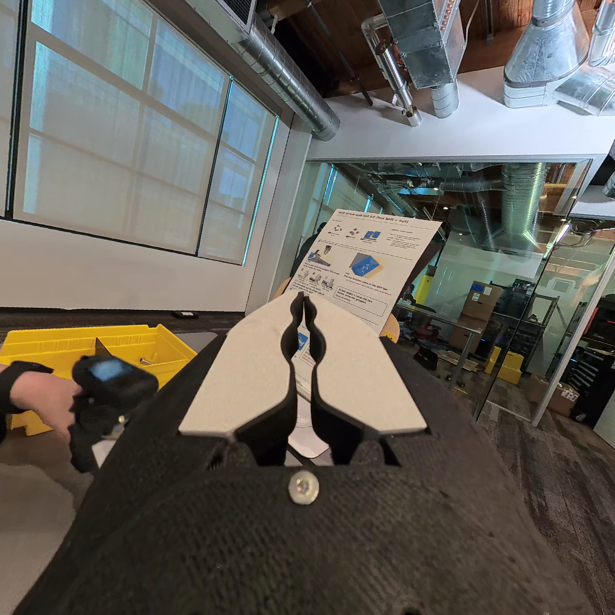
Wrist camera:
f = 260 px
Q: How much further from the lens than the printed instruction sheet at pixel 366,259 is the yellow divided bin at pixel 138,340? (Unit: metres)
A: around 0.10 metres
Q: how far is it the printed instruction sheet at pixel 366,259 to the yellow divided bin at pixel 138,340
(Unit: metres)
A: around 0.62 metres
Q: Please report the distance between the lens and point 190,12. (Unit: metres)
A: around 2.36 metres
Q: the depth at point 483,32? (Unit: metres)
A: around 2.30 metres
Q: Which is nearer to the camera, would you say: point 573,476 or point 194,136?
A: point 573,476
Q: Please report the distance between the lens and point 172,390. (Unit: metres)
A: around 0.07 metres
